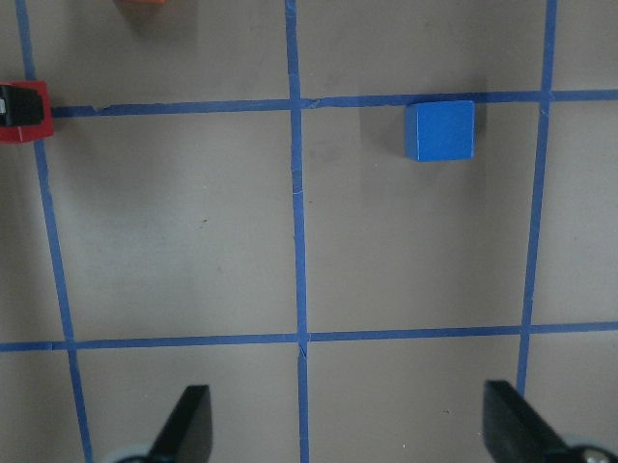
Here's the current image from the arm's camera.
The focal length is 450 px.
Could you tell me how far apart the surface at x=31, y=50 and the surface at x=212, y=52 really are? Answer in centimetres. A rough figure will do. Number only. 17
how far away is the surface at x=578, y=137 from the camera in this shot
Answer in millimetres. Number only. 432
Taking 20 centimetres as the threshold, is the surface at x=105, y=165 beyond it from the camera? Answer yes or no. Yes.
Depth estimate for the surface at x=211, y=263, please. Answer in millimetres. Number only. 456
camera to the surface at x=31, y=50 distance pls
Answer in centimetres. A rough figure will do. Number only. 41
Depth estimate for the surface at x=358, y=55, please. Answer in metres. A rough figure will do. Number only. 0.41
